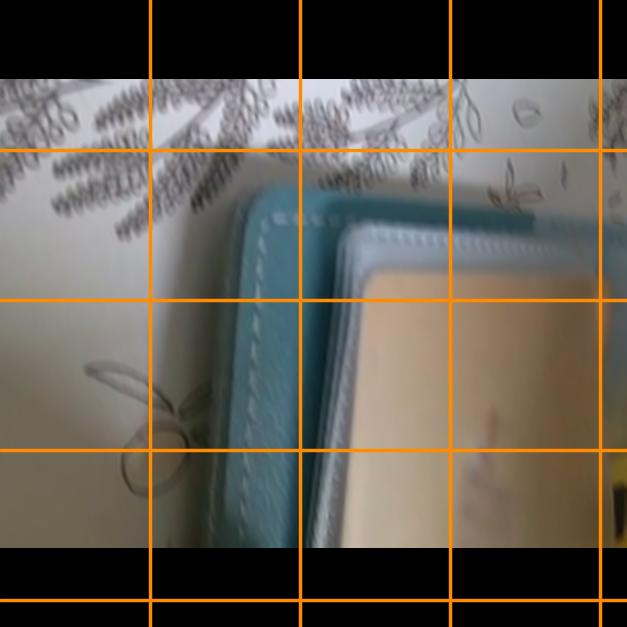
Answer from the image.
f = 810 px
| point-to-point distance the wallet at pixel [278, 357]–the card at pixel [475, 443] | 0.035 m |
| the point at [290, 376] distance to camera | 0.091 m |
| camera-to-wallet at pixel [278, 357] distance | 0.090 m |
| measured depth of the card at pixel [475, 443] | 0.111 m |
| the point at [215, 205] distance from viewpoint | 0.089 m |
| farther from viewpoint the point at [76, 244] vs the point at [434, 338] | the point at [434, 338] |
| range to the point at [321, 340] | 0.093 m |
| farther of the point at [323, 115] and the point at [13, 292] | the point at [323, 115] |
